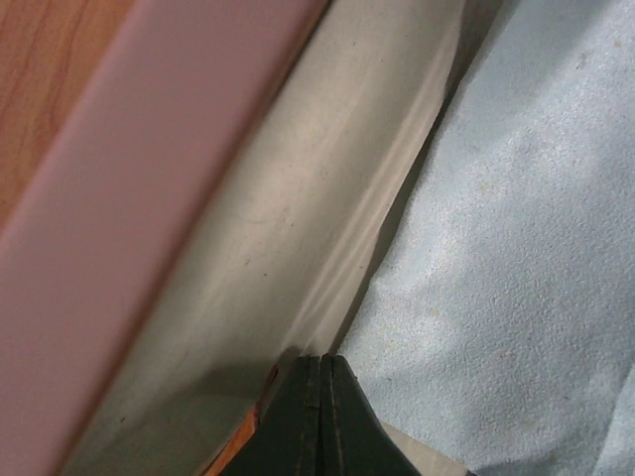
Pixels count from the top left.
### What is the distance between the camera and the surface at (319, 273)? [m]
0.094 meters

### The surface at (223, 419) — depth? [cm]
9.0 centimeters

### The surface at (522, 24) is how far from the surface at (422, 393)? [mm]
99 millimeters

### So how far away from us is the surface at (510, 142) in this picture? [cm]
10.0 centimeters

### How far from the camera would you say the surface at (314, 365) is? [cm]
8.6 centimeters

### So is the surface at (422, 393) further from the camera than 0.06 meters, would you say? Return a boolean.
true

